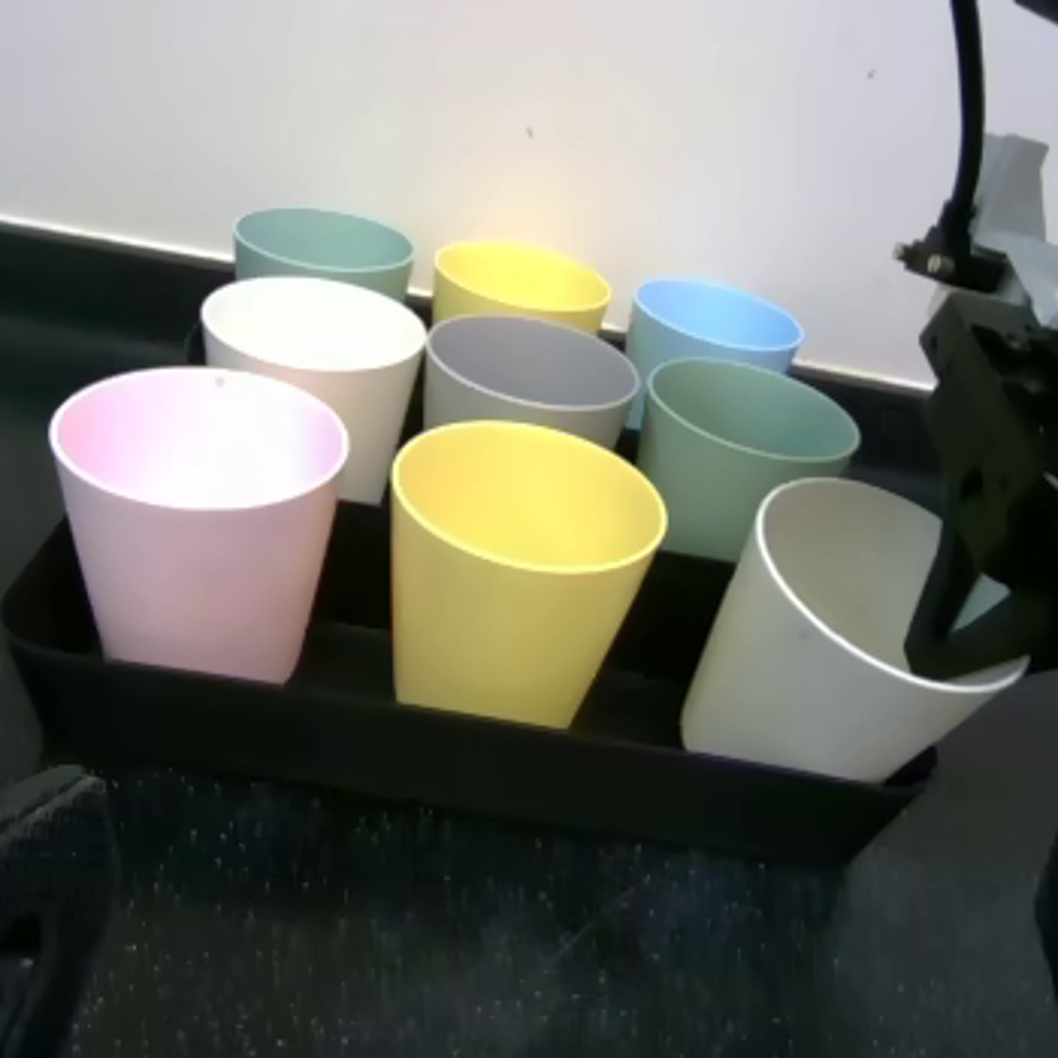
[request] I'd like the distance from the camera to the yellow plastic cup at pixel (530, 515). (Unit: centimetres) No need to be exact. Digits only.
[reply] 31
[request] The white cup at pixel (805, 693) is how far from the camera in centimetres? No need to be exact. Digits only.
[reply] 25
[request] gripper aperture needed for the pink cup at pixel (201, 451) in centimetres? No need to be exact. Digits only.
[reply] 7
